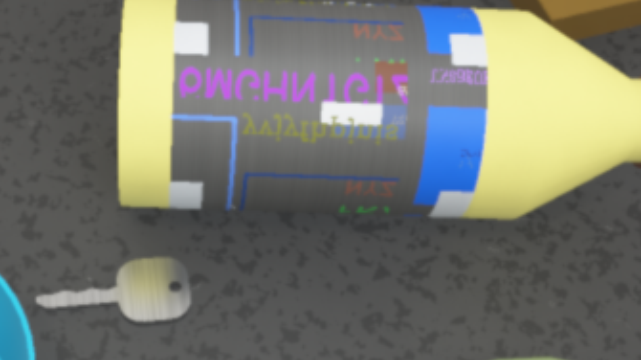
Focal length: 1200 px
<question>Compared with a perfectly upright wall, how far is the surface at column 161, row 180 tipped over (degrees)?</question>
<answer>around 6 deg</answer>
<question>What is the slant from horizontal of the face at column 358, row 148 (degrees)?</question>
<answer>around 58 deg</answer>
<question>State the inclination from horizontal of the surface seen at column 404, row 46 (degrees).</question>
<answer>around 3 deg</answer>
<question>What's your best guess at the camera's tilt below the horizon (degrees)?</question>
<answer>around 54 deg</answer>
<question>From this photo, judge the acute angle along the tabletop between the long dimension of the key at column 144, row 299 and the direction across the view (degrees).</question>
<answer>around 10 deg</answer>
